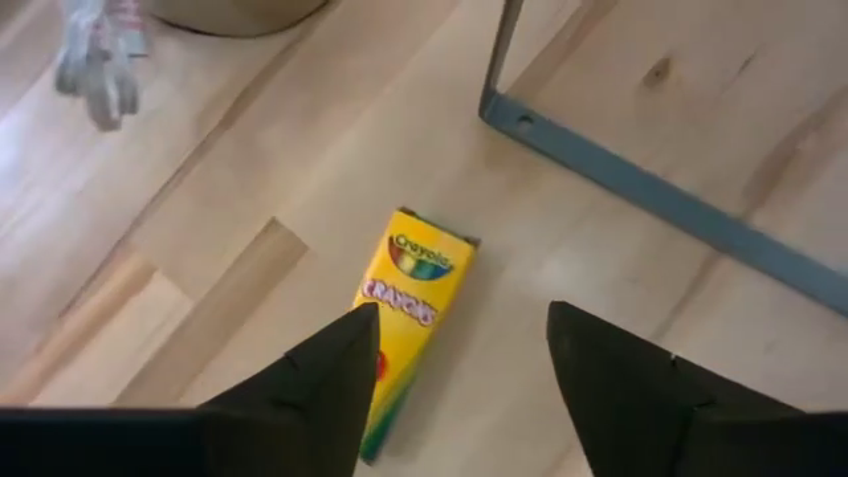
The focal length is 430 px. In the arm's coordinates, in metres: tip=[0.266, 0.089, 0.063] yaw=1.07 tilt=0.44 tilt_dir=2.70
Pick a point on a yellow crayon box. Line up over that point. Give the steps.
Yellow crayon box: at (422, 257)
Where the gripper would land: (457, 302)
Error right in the picture ≈ -0.014 m
Error up in the picture ≈ 0.019 m
Picture right, in the arm's axes = (cos(yaw), sin(yaw)) = (cos(1.07), sin(1.07)) = (0.480, 0.877)
Picture up, in the arm's axes = (-sin(yaw), cos(yaw)) = (-0.877, 0.480)
Move = error right × picture right + error up × picture up = -0.014 × (0.480, 0.877) + 0.019 × (-0.877, 0.480) = (-0.023, -0.003) m
New position = tip + move = (0.266, 0.089) + (-0.023, -0.003) = (0.243, 0.086) m
Length of the move = √((-0.023)² + (-0.003)²) = 0.023 m
Lined up before the move (within 0.02 m)? 0.023 ≥ 0.02, so no
